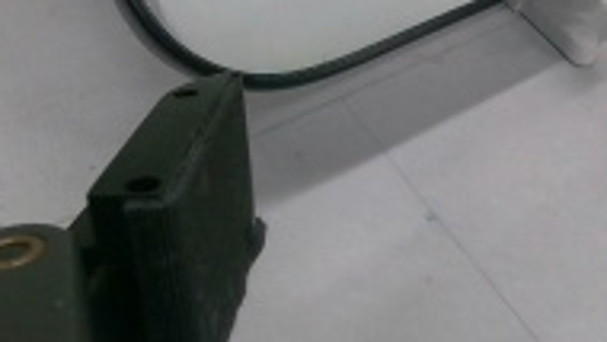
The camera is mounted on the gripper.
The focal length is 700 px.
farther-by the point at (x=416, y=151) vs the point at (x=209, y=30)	1.4 in
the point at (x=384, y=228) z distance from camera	6.6 in
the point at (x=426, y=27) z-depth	6.4 in
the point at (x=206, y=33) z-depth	5.6 in
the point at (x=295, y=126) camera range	7.2 in
